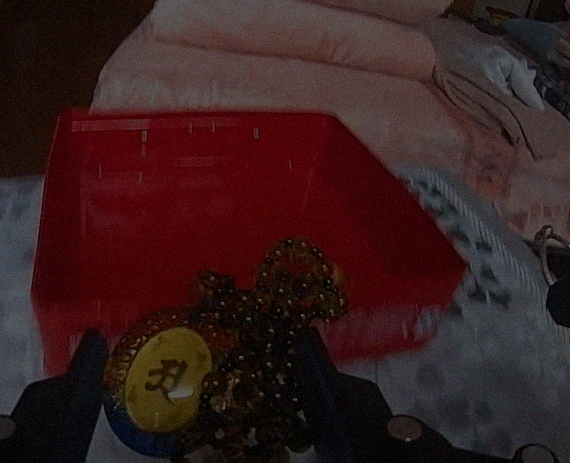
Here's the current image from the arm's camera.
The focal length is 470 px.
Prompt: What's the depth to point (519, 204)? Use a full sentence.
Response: From where the picture was taken, point (519, 204) is about 0.923 m away.

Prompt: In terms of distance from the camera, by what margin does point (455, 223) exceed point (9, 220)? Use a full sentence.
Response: The difference in camera distance, point (455, 223) minus point (9, 220), is 0.121 m.

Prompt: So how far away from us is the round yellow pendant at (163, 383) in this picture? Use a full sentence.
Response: From where the picture was taken, the round yellow pendant at (163, 383) is about 0.103 m away.

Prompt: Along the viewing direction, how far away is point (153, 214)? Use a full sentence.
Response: Point (153, 214) is at a depth of 0.369 m.

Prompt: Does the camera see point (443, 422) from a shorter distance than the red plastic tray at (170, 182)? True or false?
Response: true

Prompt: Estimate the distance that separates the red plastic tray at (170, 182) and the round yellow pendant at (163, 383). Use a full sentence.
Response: The distance of the red plastic tray at (170, 182) from the round yellow pendant at (163, 383) is about 0.326 m.

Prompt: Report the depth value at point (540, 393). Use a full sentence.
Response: Seen from the camera, point (540, 393) lies at a depth of 0.291 m.

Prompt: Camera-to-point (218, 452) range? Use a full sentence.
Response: The estimated depth of point (218, 452) from the camera is 0.101 m.

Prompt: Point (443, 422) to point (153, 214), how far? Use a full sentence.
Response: The distance separating point (443, 422) and point (153, 214) is roughly 0.266 m.

